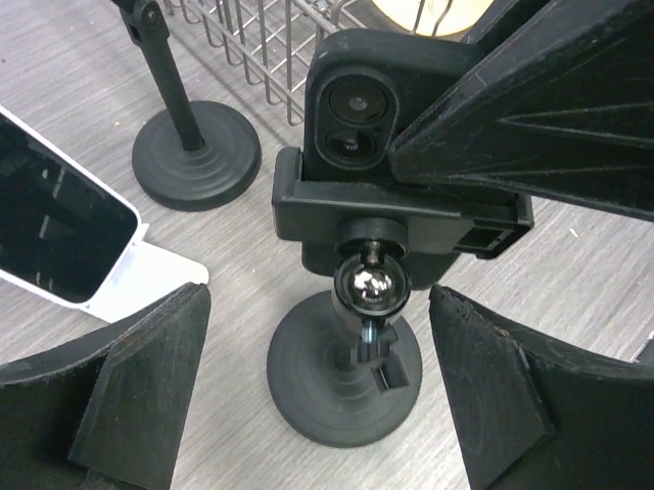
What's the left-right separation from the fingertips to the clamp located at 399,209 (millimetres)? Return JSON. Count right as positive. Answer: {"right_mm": 27}
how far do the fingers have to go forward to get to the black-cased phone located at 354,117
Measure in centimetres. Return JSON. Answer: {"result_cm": 2.1}
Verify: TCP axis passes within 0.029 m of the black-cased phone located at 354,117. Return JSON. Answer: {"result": false}
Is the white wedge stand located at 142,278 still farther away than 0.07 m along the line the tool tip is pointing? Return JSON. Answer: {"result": true}
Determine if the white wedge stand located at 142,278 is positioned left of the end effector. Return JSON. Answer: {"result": true}
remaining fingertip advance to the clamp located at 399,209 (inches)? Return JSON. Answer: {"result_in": 0.5}
